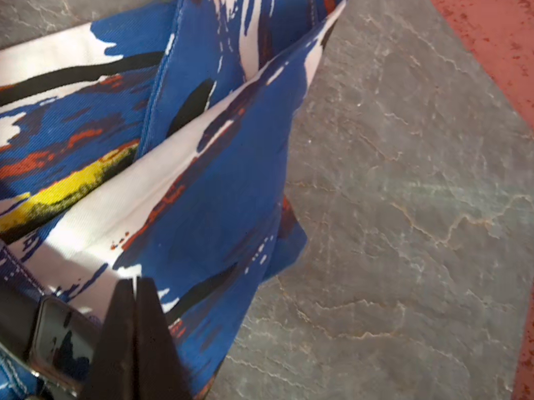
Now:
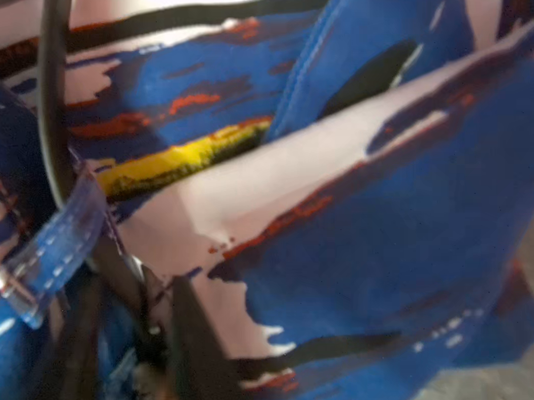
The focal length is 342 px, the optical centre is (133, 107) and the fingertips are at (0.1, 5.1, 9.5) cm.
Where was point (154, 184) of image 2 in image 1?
[63, 205]
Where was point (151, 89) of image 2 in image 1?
[53, 131]
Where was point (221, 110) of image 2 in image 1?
[105, 140]
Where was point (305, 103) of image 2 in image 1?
[158, 126]
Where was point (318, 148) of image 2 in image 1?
[170, 154]
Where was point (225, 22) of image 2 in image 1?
[99, 77]
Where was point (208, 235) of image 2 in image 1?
[109, 235]
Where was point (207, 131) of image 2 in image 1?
[97, 156]
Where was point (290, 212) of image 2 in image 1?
[161, 202]
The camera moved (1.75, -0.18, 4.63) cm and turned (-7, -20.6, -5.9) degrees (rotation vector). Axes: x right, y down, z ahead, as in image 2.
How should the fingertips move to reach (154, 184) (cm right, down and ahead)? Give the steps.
In image 1: (63, 205)
Lens distortion: small
Corrected for the turn = (63, 205) rotated by (7, 20.6, 5.9) degrees = (180, 159)
Shift in x = 180 - 154 = 26 px
Pixels from centre = 180 - 133 = 47 px
Depth = (focal length * move right - pixels from centre * move ahead) / shift = (342 * 1.75 - 47 * 4.63) / 26 = (598.5 - 217.61) / 26 = 380.89 / 26 = 14.6 cm
Right of the camera ~ 0.9 cm
Down from the camera ~ 3.1 cm
From the fingertips = (right, down, depth) - fingertips = (0.9, 3.1, 14.6) - (0.1, 5.1, 9.5) = (0.8, -2.0, 5.1) cm
Between the fingers? no
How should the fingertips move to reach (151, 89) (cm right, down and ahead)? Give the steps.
In image 1: (53, 131)
Lens distortion: small
Corrected for the turn = (53, 131) rotated by (7, 20.6, 5.9) degrees = (178, 87)
Shift in x = 178 - 151 = 27 px
Pixels from centre = 178 - 133 = 45 px
Depth = (focal length * move right - pixels from centre * move ahead) / shift = (342 * 1.75 - 45 * 4.63) / 27 = (598.5 - 208.35) / 27 = 390.15 / 27 = 14.4 cm
Right of the camera = (x - centre x) * depth / focal length = (151 - 133) * 14.4 / 342 = 0.8 cm
Down from the camera = (y - centre y) * depth / focal length = (89 - 107) * 14.4 / 342 = -0.8 cm
From the fingertips = (right, down, depth) - fingertips = (0.8, -0.8, 14.4) - (0.1, 5.1, 9.5) = (0.7, -5.9, 4.9) cm
Between the fingers? no
